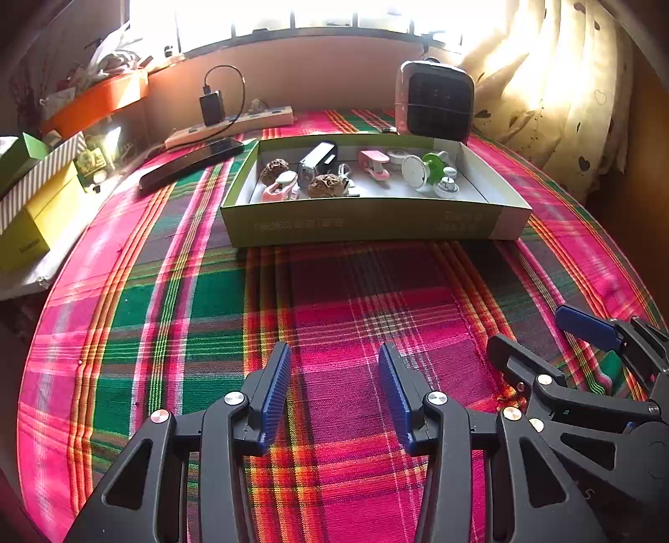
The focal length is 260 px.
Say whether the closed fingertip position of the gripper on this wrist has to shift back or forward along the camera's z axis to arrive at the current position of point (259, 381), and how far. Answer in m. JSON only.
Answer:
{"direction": "back", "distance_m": 0.046}

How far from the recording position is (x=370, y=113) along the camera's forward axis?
0.46m

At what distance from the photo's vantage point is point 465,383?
0.369 ft

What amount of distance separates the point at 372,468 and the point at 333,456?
18mm

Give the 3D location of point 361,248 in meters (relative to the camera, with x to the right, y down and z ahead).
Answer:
(0.018, -0.024, 0.174)

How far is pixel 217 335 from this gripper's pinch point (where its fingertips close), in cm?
6.5

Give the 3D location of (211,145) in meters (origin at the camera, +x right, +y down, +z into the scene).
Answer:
(-0.186, -0.208, 0.317)

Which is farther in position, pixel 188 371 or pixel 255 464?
pixel 188 371

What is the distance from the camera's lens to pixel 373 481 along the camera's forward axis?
0.280 ft

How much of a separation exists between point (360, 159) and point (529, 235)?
18.9 cm

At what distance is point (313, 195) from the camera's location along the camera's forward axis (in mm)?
195

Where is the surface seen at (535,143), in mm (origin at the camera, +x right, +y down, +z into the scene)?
(578, -406, 489)

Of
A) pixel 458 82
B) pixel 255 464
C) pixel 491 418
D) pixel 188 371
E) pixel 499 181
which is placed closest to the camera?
pixel 491 418

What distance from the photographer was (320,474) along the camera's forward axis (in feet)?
0.29

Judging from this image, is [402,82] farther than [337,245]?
Yes

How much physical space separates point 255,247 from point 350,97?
51.5cm

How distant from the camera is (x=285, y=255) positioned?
0.561 ft

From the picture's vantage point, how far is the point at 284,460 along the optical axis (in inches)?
3.60

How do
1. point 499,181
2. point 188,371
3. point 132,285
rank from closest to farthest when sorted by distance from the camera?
point 188,371 → point 132,285 → point 499,181

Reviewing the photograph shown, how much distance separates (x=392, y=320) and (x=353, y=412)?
0.05 m

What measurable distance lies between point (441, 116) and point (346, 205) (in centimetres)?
26.3

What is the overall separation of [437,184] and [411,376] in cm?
19.0

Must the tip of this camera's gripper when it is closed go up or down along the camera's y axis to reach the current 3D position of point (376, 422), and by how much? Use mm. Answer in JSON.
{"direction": "down", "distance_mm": 28}

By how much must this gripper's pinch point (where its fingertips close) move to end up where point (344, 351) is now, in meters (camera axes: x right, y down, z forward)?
(0.005, -0.001, -0.003)

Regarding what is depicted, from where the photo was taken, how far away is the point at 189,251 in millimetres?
178

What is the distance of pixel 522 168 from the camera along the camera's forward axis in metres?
0.32
